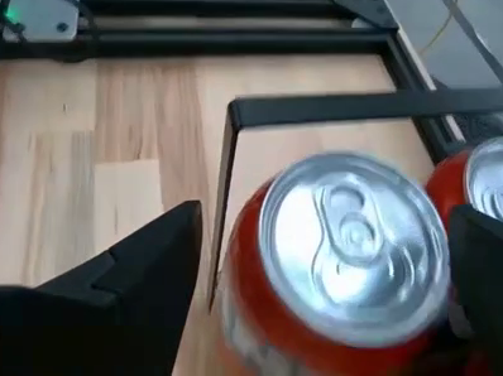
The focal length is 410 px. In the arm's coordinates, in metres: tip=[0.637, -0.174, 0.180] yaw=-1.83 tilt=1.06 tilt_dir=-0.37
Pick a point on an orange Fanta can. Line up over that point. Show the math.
Orange Fanta can: at (339, 252)
Where the gripper would land: (329, 221)
Gap right in the image ~ 0.002 m
Gap up in the image ~ -0.009 m
Image right, in the arm's axes = (cos(yaw), sin(yaw)) = (cos(-1.83), sin(-1.83)) = (-0.256, -0.967)
Image up, in the arm's axes = (-sin(yaw), cos(yaw)) = (0.967, -0.256)
Move = gap right * image right + gap up * image up = 0.002 * (-0.256, -0.967) + (-0.009) * (0.967, -0.256) = (-0.009, 0.000) m
Target = tip + move = (0.637, -0.174) + (-0.009, 0.000) = (0.628, -0.174) m
Distance to move = sqrt((-0.009)**2 + 0.000**2) = 0.009 m
Lined up before moving (within 0.02 m)? 0.009 < 0.02, so yes
